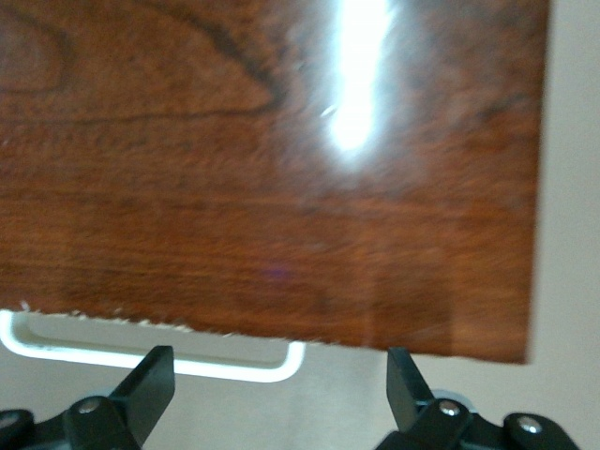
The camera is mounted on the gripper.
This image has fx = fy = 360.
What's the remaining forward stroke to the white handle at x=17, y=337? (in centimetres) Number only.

4.7

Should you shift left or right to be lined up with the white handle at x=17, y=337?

left

